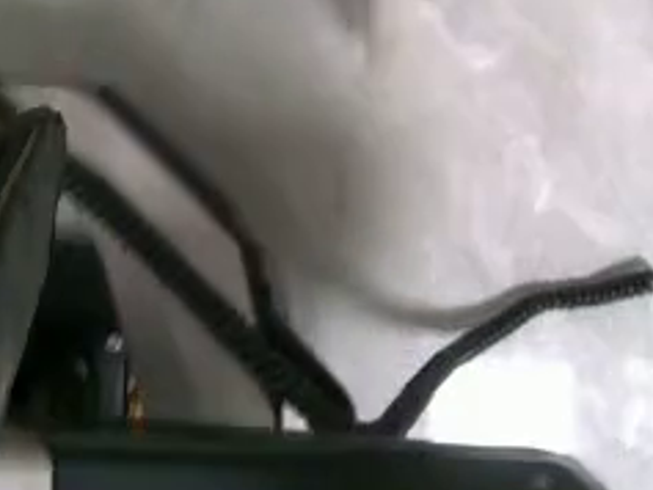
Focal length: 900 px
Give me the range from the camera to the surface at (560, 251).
78.7 cm
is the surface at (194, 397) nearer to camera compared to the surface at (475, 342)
yes
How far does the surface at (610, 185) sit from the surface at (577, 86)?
9.1 cm
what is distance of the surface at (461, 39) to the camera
77.6 cm
